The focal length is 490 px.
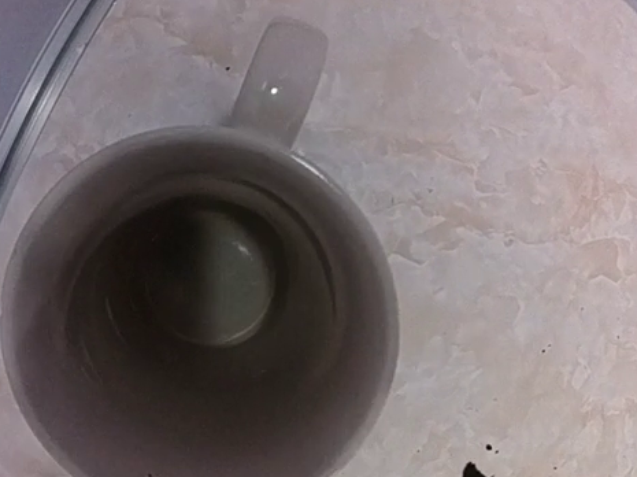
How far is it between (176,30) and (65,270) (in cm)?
16.2

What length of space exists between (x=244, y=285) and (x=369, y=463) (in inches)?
4.91

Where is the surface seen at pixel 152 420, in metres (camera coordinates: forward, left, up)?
(0.135, 0.051, -0.055)

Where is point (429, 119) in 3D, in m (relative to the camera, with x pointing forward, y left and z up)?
(0.256, -0.061, 0.065)

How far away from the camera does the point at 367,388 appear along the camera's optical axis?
112mm

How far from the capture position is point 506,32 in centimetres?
26.5

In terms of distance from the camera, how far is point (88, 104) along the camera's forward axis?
0.732 feet

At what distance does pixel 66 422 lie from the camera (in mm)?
104

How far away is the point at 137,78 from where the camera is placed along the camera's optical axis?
227mm

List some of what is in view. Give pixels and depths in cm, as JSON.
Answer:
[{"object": "cream mug", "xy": [203, 322], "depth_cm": 23.1}]

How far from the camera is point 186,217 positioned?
0.746ft

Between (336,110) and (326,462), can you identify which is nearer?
(326,462)

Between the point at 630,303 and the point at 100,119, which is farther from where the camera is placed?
the point at 630,303

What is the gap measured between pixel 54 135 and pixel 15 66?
49 mm

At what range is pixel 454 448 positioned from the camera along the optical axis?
263 millimetres

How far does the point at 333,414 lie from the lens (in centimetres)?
12.0

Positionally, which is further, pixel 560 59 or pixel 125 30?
pixel 560 59

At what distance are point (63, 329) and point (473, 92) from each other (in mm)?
239
